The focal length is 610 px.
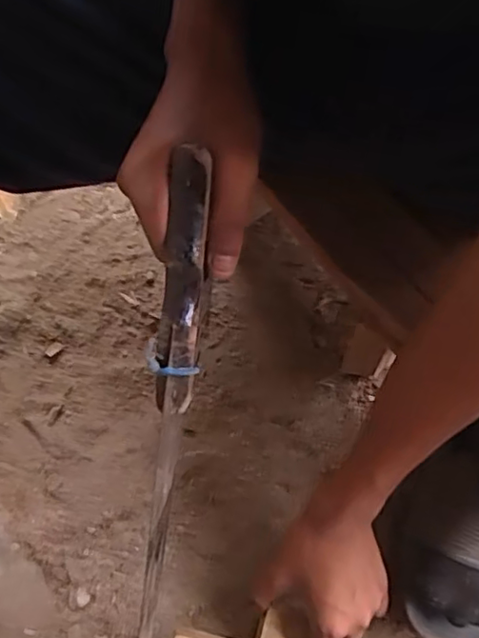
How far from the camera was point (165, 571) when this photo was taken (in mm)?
554

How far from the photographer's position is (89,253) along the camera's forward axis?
2.226ft

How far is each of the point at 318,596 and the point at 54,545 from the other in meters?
0.272

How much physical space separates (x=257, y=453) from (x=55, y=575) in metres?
0.216

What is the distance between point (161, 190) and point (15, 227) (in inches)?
18.91

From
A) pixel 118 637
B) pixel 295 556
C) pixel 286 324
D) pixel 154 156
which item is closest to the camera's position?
pixel 154 156

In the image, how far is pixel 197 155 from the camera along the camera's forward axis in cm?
29.8

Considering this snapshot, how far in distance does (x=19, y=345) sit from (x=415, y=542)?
1.455 ft

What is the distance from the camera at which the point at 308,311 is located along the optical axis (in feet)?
2.081

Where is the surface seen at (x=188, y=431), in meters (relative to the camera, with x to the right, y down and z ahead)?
(-0.050, 0.109, 0.590)

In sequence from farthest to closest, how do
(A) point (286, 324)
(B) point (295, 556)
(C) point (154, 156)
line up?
(A) point (286, 324)
(B) point (295, 556)
(C) point (154, 156)

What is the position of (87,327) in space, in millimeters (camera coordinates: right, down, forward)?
(-164, 8, 656)

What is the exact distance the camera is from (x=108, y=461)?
60.0cm

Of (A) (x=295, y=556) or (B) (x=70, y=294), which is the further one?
(B) (x=70, y=294)

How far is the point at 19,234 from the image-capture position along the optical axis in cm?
72.3

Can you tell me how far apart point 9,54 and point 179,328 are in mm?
196

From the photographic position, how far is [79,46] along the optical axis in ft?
1.227

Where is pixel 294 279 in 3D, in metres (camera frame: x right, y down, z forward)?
(0.058, -0.042, 0.642)

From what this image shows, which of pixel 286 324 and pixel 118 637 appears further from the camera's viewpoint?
pixel 286 324

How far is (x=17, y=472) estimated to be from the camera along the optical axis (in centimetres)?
61.8

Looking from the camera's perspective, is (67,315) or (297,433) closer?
(297,433)

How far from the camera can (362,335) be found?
1.678 feet

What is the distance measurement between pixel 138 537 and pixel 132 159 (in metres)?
0.377
